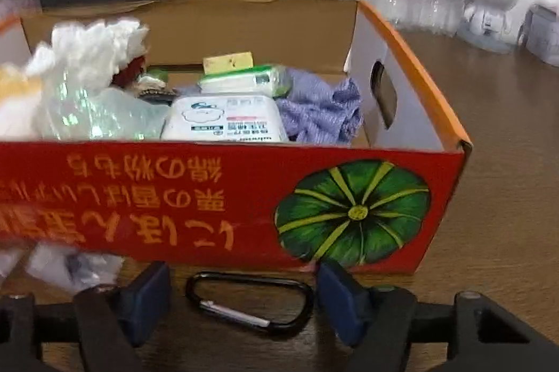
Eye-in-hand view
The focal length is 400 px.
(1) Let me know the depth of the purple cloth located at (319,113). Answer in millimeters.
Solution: 222 mm.
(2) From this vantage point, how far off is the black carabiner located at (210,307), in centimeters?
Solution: 15.7 cm.
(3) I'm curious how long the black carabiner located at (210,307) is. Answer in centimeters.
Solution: 5.3 cm.
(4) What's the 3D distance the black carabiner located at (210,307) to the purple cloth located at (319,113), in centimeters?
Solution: 12.5 cm.
